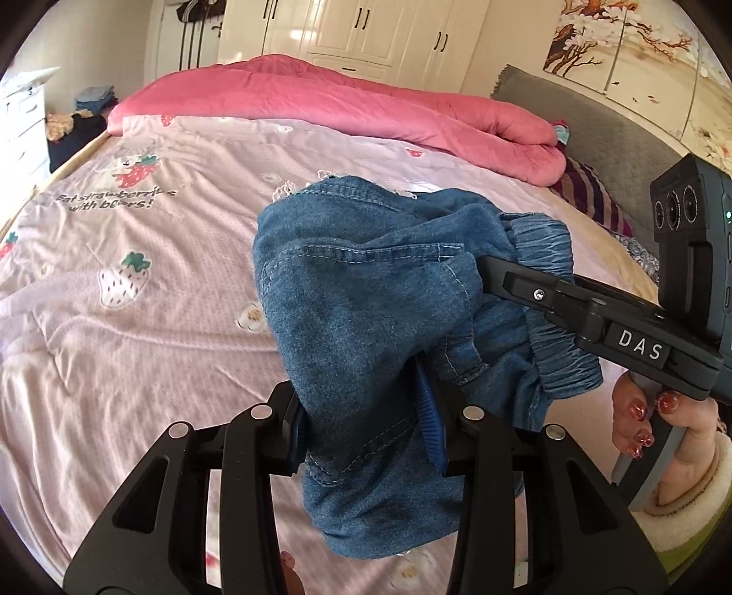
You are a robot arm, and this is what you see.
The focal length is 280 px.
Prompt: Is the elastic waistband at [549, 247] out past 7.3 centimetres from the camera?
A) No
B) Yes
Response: B)

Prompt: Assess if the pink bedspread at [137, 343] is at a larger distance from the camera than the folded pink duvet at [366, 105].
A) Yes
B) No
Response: B)

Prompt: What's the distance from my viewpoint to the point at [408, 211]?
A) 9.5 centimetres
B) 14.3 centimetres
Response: B)

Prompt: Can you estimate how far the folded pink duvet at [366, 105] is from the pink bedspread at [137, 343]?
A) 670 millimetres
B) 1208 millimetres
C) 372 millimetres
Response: A)

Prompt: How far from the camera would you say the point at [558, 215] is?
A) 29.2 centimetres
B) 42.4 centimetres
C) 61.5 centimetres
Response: C)

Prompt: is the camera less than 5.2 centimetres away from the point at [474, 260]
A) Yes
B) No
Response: B)

